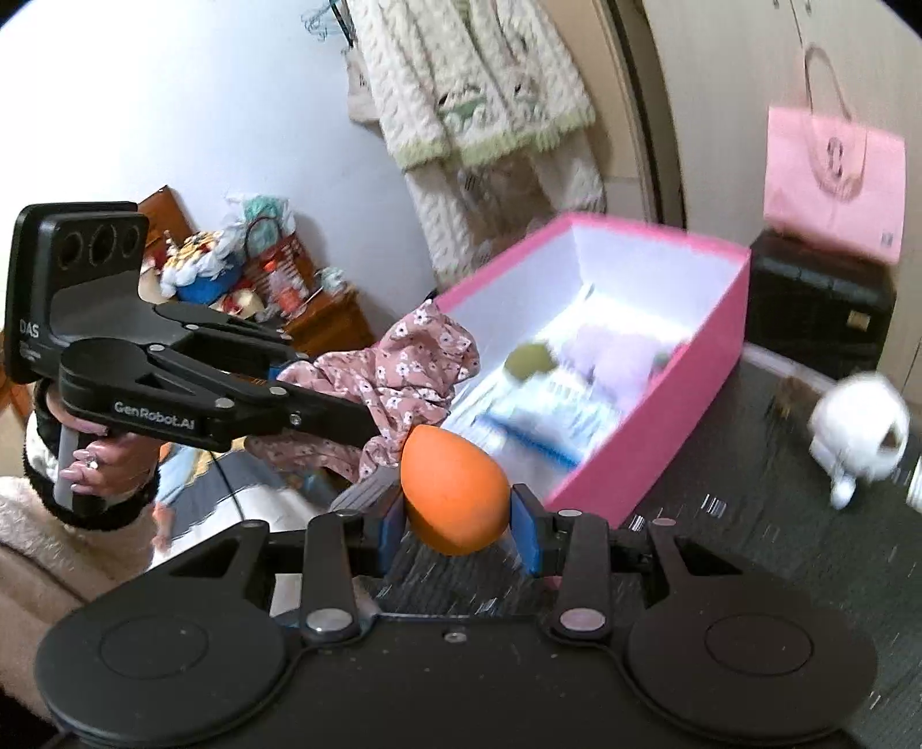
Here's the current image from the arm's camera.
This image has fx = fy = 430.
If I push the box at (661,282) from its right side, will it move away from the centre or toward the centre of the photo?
toward the centre
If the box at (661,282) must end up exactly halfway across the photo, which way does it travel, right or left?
left
